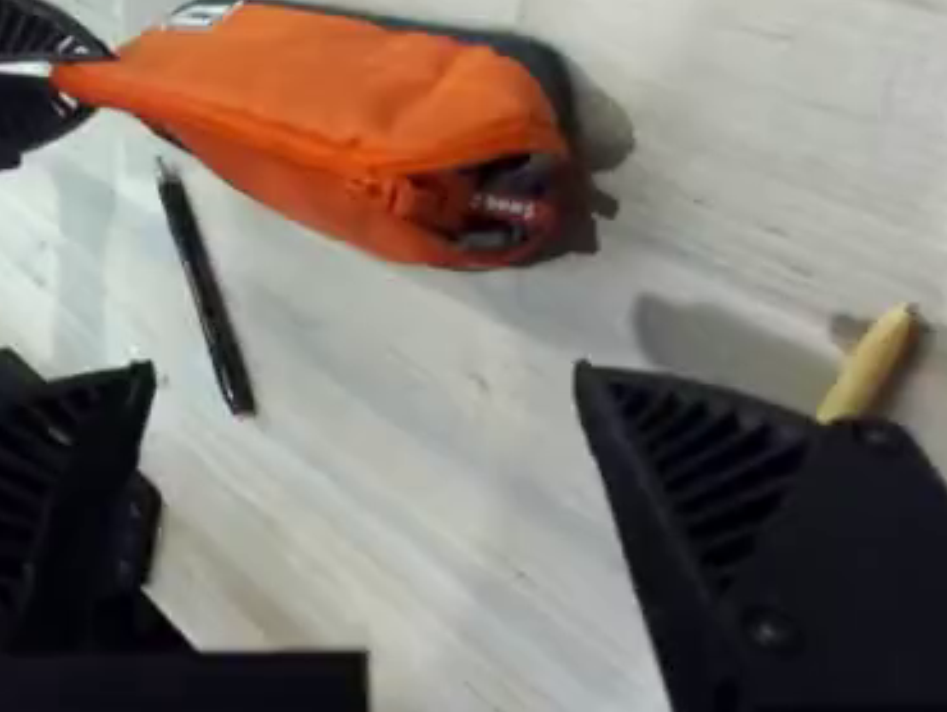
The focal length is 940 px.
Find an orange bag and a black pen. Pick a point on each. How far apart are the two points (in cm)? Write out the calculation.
Orange bag: pixel (377, 121), depth ≈ 28.7 cm
Black pen: pixel (172, 193), depth ≈ 48.9 cm
Offset in the image plane ≈ 10.2 cm
Depth offset = 48.9 - 28.7 = 20.2 cm
Straight-line distance = √(offset in the image plane² + depth offset²) = √(10.2² + 20.2²) = 22.6 cm
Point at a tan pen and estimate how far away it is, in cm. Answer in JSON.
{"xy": [876, 354], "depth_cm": 25.9}
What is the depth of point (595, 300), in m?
0.329
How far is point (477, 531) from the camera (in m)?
0.378
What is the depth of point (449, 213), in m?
0.290
